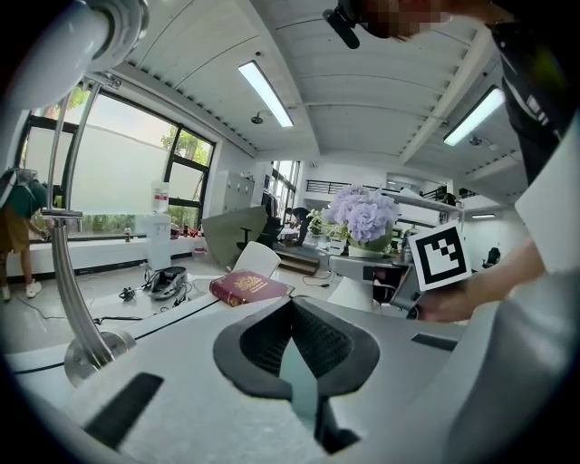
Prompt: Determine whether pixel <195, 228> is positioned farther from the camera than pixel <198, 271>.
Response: yes

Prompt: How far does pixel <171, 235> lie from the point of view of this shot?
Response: 1.9m

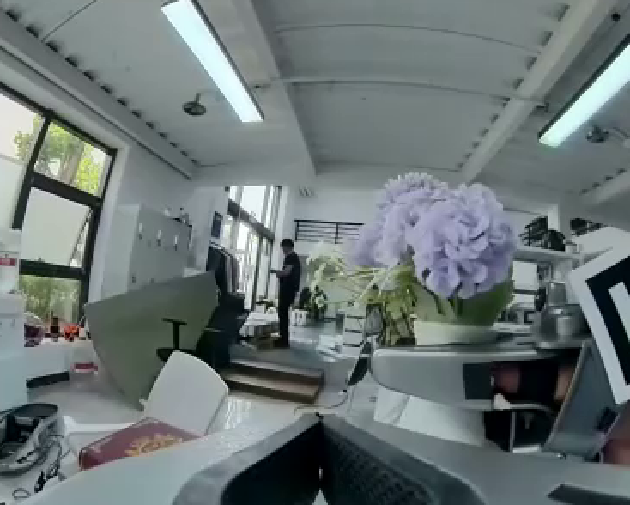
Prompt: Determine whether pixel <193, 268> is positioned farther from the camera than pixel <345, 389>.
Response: yes

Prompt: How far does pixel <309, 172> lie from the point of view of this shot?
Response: 3.3m

